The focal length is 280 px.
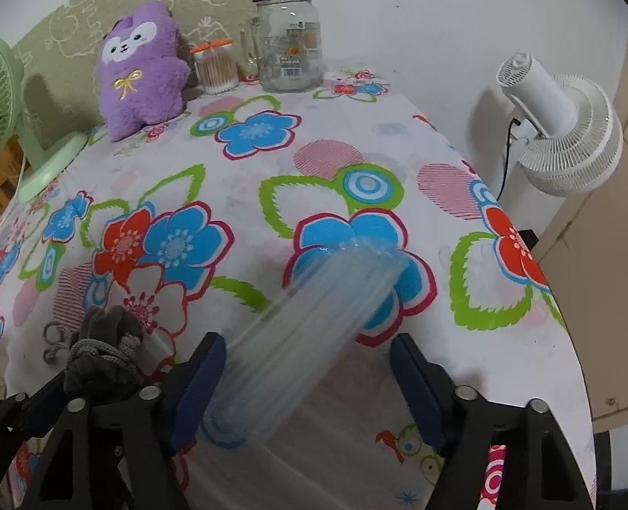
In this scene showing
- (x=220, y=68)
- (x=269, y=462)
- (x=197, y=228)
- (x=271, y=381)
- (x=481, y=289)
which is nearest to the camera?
(x=269, y=462)

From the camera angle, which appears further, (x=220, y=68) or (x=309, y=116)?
(x=220, y=68)

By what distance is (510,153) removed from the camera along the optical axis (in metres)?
0.404

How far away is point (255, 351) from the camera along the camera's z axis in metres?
0.120

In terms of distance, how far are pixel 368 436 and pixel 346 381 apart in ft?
0.089

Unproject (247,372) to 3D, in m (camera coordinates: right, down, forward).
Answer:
(-0.030, 0.053, 0.114)

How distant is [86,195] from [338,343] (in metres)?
0.290

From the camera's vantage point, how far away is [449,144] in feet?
0.722

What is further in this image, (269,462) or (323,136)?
(323,136)

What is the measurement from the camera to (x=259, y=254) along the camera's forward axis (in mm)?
153

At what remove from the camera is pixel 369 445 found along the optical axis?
0.093 meters

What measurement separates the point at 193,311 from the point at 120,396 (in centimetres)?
6.1

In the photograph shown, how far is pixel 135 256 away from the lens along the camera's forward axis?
0.521 feet

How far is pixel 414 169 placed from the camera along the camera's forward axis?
0.639ft

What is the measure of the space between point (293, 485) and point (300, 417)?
31 millimetres

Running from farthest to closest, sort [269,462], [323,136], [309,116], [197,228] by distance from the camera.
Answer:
[309,116]
[323,136]
[197,228]
[269,462]

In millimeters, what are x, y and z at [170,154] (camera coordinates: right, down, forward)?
(-141, -101, 233)

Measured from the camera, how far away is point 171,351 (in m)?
0.120

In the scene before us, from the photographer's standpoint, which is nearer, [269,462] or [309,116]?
[269,462]

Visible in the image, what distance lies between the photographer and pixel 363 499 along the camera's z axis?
0.078 metres

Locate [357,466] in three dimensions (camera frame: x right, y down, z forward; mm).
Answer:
(18, 86, 88)

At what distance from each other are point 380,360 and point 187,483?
108 mm

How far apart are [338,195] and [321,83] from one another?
0.233 m
